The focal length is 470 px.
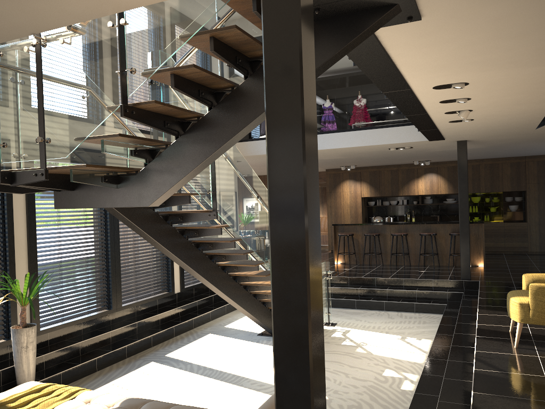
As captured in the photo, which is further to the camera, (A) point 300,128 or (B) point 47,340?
(B) point 47,340

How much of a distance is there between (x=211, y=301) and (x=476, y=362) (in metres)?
5.79

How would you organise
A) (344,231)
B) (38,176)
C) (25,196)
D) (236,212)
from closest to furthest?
1. (38,176)
2. (236,212)
3. (25,196)
4. (344,231)

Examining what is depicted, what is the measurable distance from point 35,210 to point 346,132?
19.7ft

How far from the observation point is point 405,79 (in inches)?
174

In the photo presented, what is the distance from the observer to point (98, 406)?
9.84 feet

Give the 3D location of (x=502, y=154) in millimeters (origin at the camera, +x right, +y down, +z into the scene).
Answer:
(6034, -1474, 12372)

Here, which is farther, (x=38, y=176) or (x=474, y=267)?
(x=474, y=267)

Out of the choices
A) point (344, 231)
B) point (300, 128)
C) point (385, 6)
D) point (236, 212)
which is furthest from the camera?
point (344, 231)

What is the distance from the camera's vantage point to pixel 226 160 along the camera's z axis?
5.21 metres

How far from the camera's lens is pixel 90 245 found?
6.94m

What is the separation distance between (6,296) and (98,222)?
5.72 feet

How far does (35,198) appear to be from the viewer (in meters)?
6.12

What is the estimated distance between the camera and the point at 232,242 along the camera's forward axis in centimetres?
545

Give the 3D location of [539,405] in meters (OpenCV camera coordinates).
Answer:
(1.99, 1.44, 3.51)

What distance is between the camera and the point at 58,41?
3129mm

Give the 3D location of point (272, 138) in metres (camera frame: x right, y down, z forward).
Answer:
(0.00, -0.31, 2.00)

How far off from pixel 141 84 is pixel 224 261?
329cm

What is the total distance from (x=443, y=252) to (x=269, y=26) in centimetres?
1022

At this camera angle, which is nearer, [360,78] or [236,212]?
[236,212]

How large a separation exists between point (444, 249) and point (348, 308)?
3287 millimetres

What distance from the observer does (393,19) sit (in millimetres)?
2935

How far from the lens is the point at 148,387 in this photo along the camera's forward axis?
5.57m
